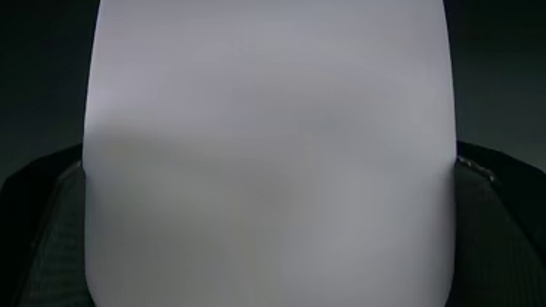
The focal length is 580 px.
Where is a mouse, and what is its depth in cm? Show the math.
Position in the image: (269, 121)
Edge pixels: (88, 104), (454, 110)
Size in pixels = √((454 - 88)² + (110 - 104)²) = 366 px
True size ≈ 5.5 cm
Depth = focal length · true size / size in pixels = 580 · 5.5 / 366 = 8.7 cm
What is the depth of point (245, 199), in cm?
8.1
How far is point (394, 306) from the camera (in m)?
0.080
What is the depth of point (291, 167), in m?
0.081
